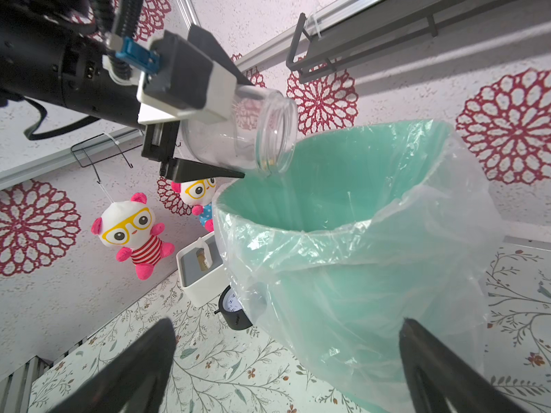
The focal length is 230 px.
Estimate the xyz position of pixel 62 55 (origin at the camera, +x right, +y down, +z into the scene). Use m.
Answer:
(-0.150, -0.099, 0.170)

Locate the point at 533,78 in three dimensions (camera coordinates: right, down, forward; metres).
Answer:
(0.363, -0.168, 0.300)

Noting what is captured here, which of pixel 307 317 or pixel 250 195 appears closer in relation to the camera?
pixel 307 317

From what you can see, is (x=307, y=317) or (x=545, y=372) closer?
(x=307, y=317)

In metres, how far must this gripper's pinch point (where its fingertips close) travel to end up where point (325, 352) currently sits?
0.107

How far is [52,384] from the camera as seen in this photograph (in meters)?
0.504

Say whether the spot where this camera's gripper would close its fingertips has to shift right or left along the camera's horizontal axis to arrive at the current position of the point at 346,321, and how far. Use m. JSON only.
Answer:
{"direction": "right", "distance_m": 0.044}

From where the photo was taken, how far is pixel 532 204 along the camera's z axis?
1.207ft

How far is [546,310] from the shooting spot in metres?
0.280

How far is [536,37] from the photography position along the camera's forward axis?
11.07 inches

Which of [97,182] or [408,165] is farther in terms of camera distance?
[97,182]

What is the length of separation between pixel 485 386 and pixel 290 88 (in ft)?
2.080

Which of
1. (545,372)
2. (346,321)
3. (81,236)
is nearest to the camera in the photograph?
(346,321)

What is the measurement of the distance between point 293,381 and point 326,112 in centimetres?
51.1

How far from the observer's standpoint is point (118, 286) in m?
0.694

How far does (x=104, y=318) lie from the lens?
2.244ft

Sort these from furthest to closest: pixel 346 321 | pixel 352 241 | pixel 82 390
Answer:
pixel 346 321
pixel 352 241
pixel 82 390

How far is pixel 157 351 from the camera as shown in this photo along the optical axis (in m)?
0.088

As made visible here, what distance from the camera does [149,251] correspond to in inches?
25.29

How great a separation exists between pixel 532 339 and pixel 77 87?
0.521m

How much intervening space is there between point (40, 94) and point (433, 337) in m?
0.276

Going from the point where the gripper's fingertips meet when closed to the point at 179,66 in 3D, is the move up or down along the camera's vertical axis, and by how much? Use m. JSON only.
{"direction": "up", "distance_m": 0.118}

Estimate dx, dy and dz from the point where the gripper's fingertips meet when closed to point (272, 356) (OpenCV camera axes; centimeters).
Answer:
(-1.0, 17.3, 27.8)

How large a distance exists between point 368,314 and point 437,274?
50 millimetres

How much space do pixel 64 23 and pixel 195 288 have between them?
446 mm

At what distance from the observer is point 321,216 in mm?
364

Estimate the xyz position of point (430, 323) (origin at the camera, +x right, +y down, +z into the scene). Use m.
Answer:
(0.113, 0.078, 0.162)
